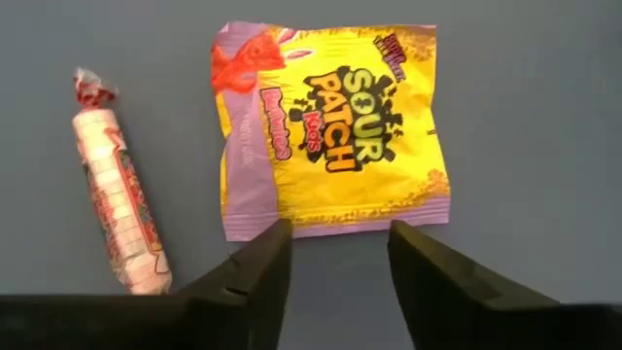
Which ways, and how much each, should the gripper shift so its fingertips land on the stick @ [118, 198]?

Left by 2.8 in, up by 0.6 in, back by 0.3 in.

